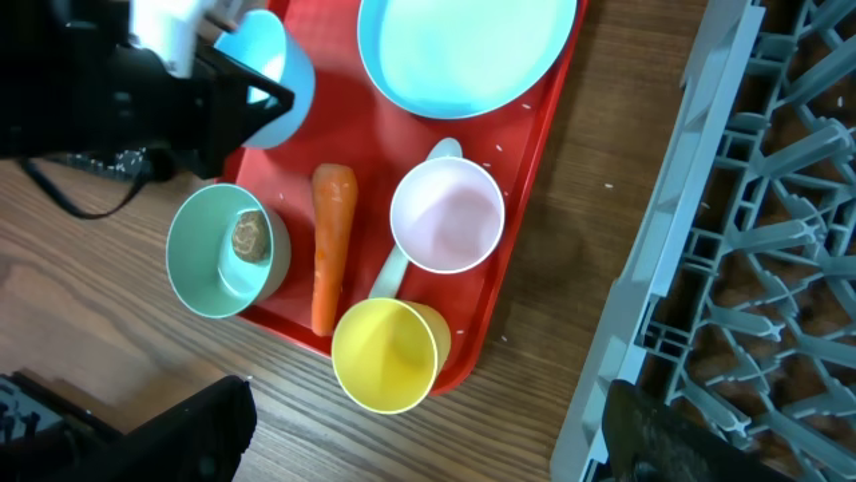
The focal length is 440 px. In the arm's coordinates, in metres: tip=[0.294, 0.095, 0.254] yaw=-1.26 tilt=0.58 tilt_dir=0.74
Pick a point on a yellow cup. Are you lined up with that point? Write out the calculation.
Yellow cup: at (391, 336)
Spot straight below the gripper: (513, 313)
Gap right in the picture ≈ -0.096 m
Gap up in the picture ≈ -0.020 m
Picture right, in the arm's axes = (cos(yaw), sin(yaw)) = (cos(-1.26), sin(-1.26)) = (0.306, -0.952)
Picture up, in the arm's axes = (-sin(yaw), cos(yaw)) = (0.952, 0.306)
Move = gap right × picture right + gap up × picture up = -0.096 × (0.306, -0.952) + (-0.020) × (0.952, 0.306) = (-0.048, 0.085) m
Goal = tip + move = (0.294, 0.095) + (-0.048, 0.085) = (0.246, 0.180) m
Length of the move = √((-0.048)² + 0.085²) = 0.098 m
Lined up (within 0.02 m)? 0.098 ≥ 0.02, so no
